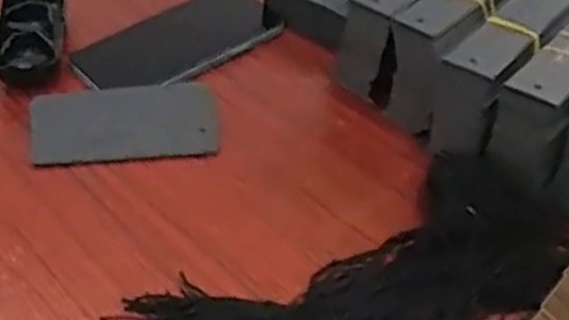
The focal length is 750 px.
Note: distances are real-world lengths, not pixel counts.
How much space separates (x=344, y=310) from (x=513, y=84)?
0.547ft

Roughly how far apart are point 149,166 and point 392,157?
6.24 inches

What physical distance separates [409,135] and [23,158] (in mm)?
259

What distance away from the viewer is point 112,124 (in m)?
0.507

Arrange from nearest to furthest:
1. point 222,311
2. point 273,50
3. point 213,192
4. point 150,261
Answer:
point 222,311 < point 150,261 < point 213,192 < point 273,50

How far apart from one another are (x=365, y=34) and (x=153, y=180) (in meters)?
0.170

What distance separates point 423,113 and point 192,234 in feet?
0.550

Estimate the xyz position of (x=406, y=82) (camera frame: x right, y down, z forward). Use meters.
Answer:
(0.077, -0.050, 0.514)

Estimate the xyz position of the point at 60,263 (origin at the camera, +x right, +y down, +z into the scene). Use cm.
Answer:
(-13.1, 6.1, 42.9)

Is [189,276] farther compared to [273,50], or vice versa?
[273,50]

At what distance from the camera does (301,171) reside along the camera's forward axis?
0.497 meters

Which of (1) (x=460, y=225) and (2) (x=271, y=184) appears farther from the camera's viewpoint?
(2) (x=271, y=184)

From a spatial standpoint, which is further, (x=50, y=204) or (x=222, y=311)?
(x=50, y=204)

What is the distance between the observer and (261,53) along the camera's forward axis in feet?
1.931

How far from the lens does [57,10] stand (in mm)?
579

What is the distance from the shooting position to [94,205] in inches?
18.50

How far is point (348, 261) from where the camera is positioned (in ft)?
1.461

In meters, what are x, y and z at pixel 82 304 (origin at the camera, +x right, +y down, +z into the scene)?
(-0.112, 0.080, 0.406)

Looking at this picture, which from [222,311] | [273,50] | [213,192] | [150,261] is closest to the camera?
[222,311]

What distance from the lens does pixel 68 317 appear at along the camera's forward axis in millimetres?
397

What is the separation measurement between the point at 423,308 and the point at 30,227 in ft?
0.764

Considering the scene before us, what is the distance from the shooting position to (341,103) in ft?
1.795

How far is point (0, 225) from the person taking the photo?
44.0 centimetres
